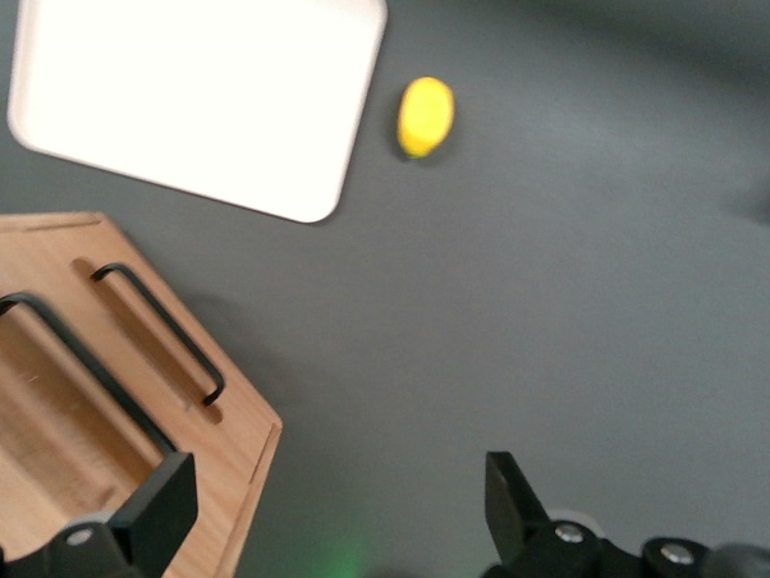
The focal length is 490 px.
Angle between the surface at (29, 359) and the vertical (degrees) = 6
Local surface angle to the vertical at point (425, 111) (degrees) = 86
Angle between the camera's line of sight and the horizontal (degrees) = 79
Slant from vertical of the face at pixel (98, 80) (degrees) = 90
